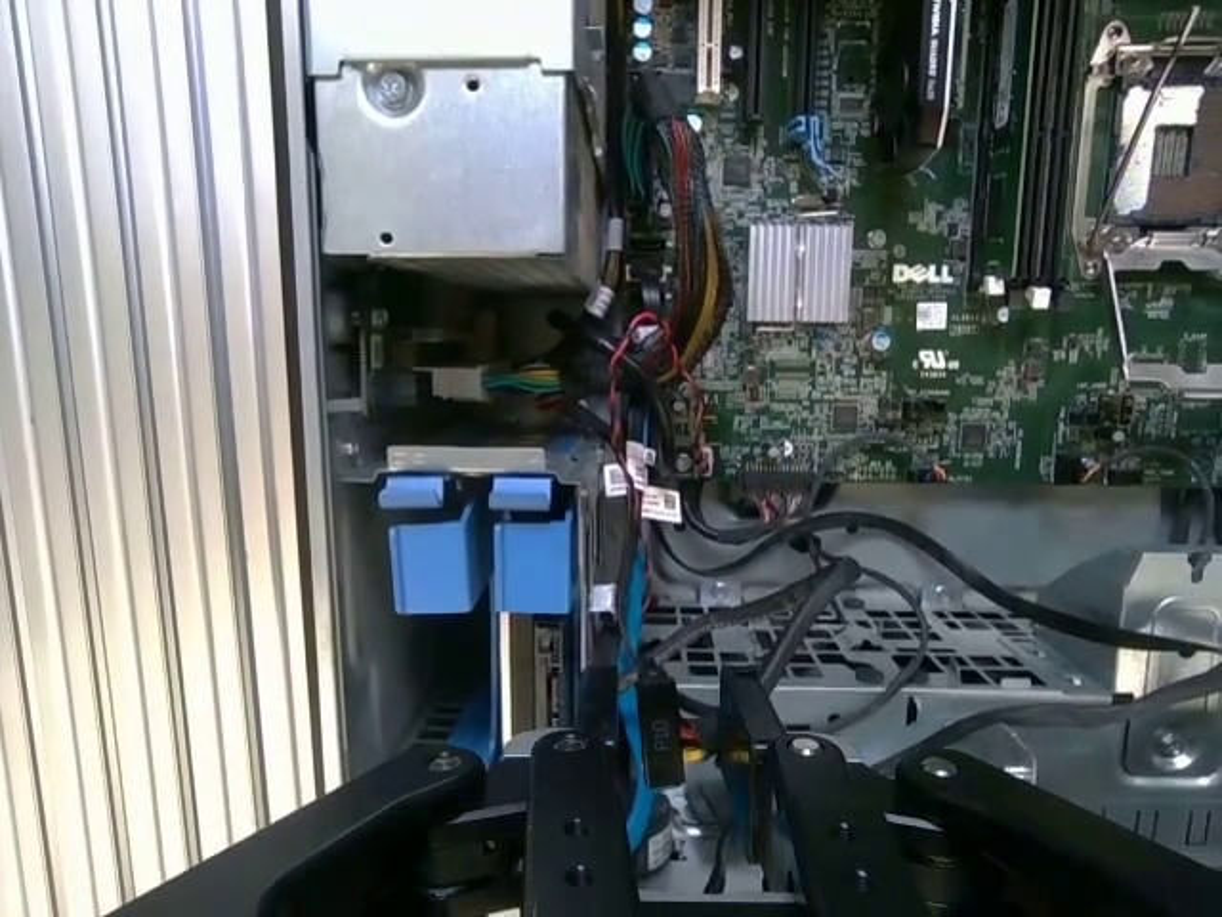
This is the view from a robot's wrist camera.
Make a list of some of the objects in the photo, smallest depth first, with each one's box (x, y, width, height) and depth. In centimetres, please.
1. multicolored wire bundle: [647, 117, 86, 265]; 26.8 cm
2. black cable: [829, 567, 103, 167]; 27.5 cm
3. multicolored wire bundle: [483, 363, 78, 32]; 27.9 cm
4. black cable: [615, 495, 25, 164]; 28.2 cm
5. black cable: [558, 395, 55, 52]; 29.3 cm
6. silver metal heatsink: [747, 216, 106, 111]; 32.2 cm
7. green motherboard: [689, 0, 533, 483]; 33.0 cm

